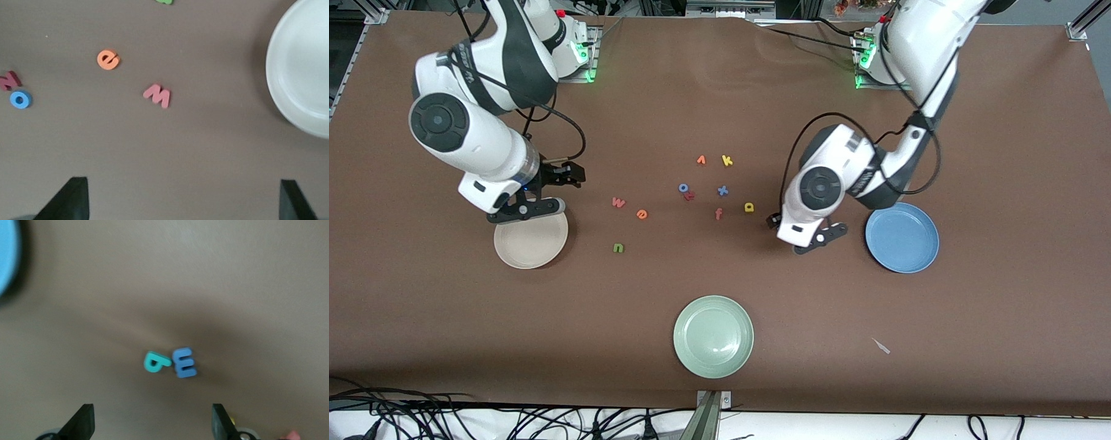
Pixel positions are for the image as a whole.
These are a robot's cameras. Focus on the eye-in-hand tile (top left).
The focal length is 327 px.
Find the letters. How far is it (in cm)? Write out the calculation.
Pixel: (155, 93)
Opposite edges: (147, 88), (169, 101)
Size in pixels = sqrt((169 - 147)^2 + (101 - 88)^2) = 26 px
True size: about 3.3 cm
Distance = focal length * true size / size in pixels = 327 * 3.3 / 26 = 41.5 cm
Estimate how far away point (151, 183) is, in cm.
47.3
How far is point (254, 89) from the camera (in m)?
0.428
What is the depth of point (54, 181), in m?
0.477
